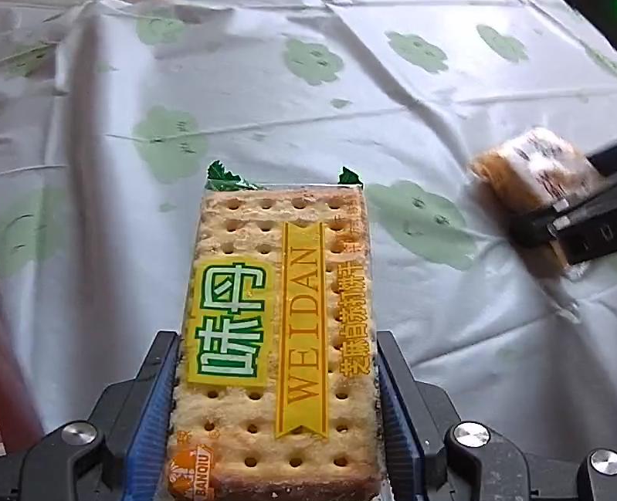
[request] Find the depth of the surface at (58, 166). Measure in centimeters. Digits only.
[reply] 25
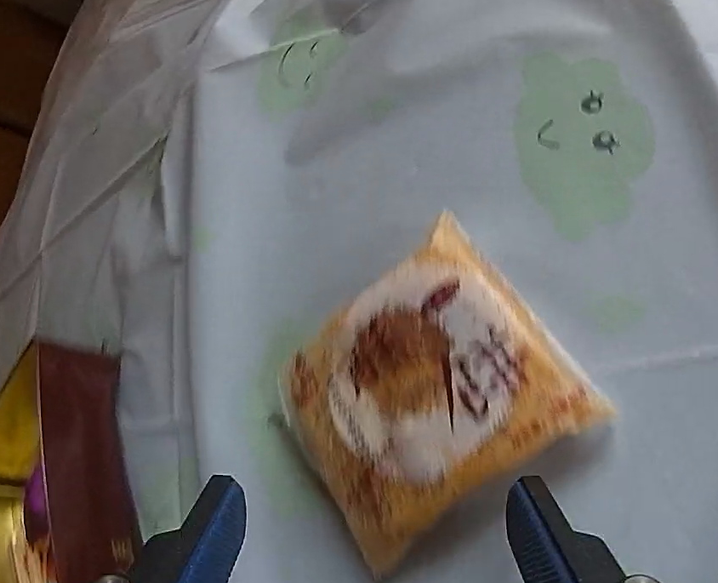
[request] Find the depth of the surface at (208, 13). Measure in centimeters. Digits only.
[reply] 34
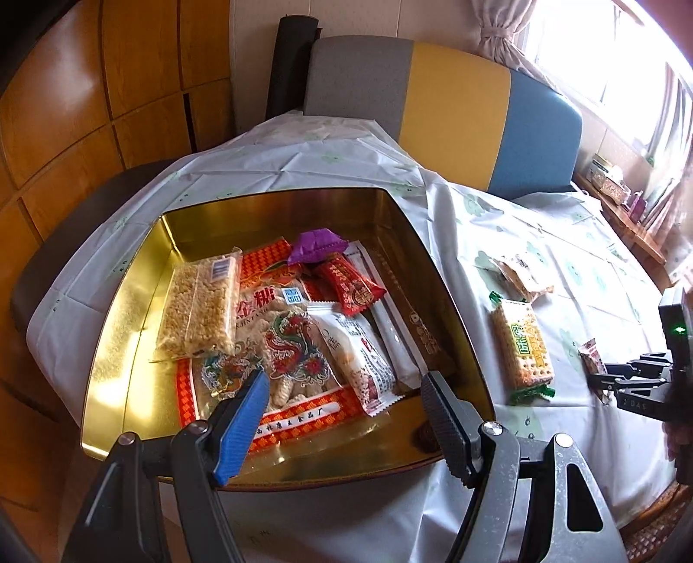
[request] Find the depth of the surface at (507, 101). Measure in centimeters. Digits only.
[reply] 61
